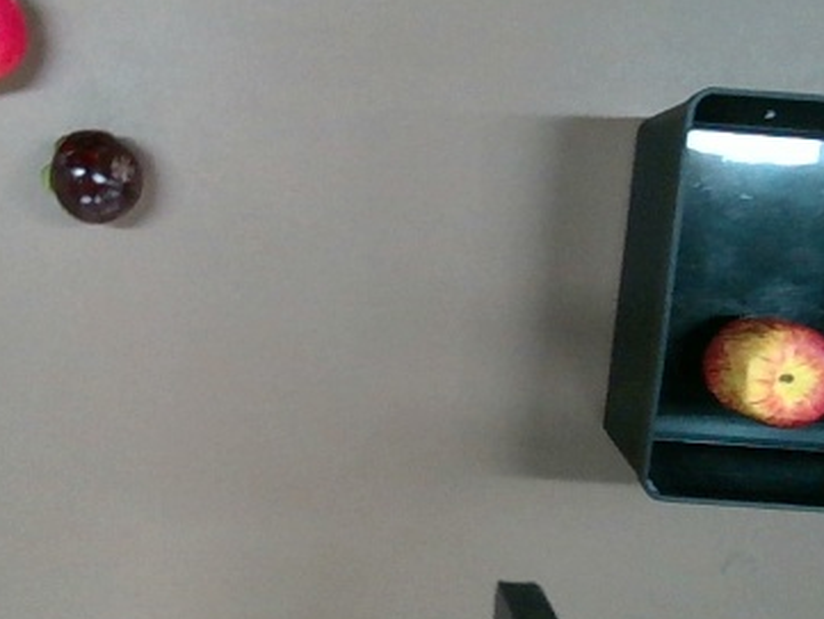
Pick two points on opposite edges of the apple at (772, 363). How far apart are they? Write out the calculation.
Physical size ≈ 6.8 cm
Endpoints: (772, 318), (772, 425)
Apparent size = 425 − 318 = 107 px
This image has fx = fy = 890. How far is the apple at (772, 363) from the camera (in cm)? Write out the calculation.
Distance = focal length × physical size / apparent size = 890 × 6.8 / 107 = 56.6 cm
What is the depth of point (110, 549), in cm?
64.4
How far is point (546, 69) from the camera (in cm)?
59.3
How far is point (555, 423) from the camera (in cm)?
62.4
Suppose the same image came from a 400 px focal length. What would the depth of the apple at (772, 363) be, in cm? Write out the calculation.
Distance = focal length × physical size / apparent size = 400 × 6.8 / 107 = 25.4 cm
